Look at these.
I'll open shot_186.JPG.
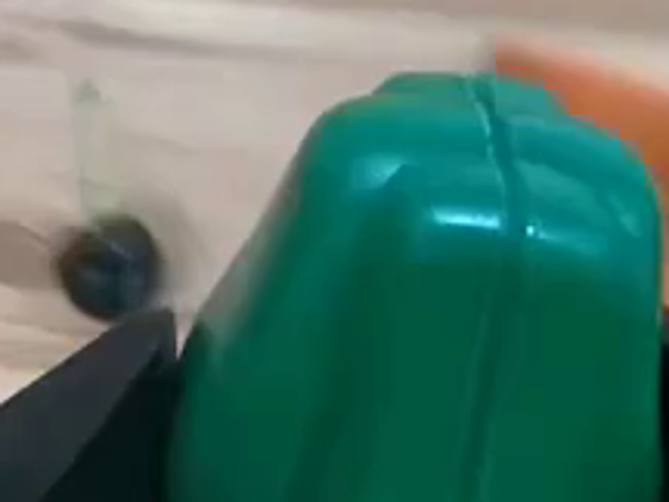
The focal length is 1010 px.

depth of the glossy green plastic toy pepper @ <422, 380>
Roughly 81mm.
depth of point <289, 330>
Approximately 85mm.
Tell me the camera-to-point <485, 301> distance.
About 80mm.
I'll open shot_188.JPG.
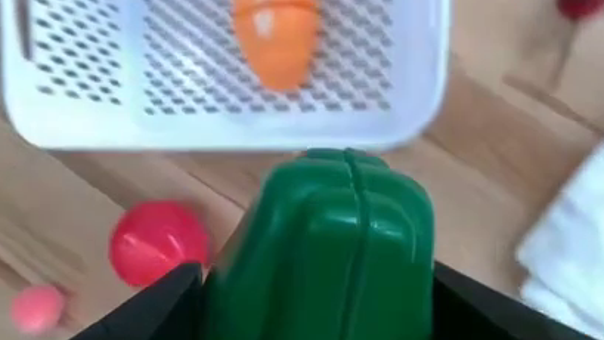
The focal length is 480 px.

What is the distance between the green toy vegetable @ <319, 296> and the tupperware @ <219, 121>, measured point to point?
The distance is about 214mm.
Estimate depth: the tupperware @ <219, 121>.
About 281mm from the camera.
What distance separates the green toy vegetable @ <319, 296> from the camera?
Close to 80mm.
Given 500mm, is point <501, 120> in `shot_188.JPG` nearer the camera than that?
Yes
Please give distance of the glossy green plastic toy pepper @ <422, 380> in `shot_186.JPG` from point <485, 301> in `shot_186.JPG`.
It comes to 8mm.
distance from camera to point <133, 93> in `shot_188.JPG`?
292mm.
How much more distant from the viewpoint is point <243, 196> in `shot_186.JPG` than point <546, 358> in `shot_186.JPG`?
149mm, approximately.
